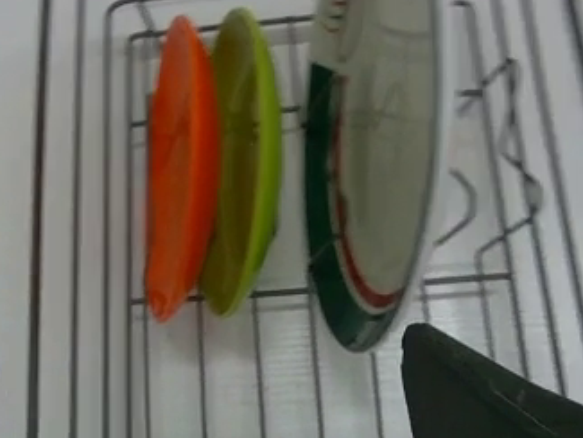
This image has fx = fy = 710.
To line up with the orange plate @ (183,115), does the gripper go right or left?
Left.

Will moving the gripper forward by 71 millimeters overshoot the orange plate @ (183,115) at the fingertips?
No.

